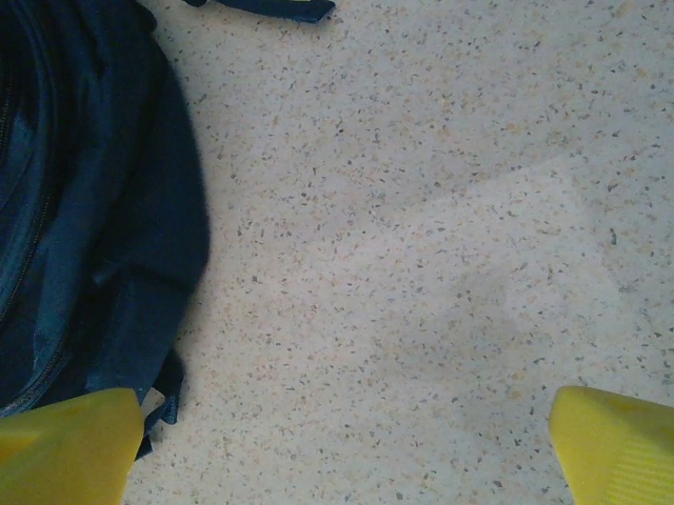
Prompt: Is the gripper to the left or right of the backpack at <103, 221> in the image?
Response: right

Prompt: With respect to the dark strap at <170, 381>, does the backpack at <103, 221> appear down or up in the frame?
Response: up

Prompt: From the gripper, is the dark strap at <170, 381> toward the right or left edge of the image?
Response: left

